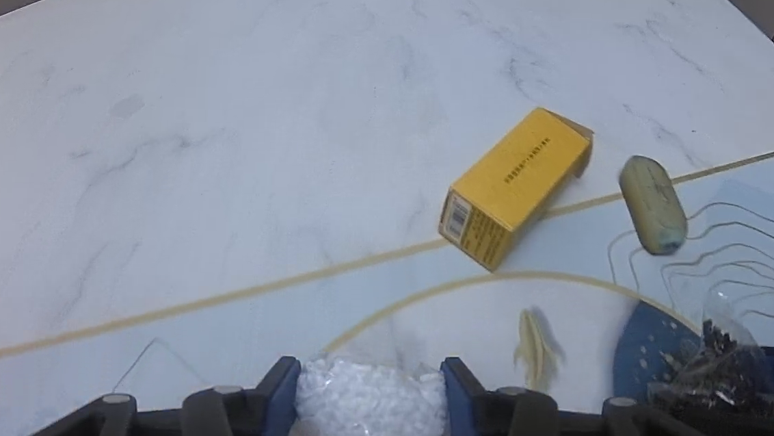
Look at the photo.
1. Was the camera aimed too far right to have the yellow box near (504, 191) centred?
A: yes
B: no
B
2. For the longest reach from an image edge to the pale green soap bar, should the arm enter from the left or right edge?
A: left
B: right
A
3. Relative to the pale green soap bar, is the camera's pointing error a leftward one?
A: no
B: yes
B
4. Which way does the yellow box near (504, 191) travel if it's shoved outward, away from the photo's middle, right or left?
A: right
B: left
A
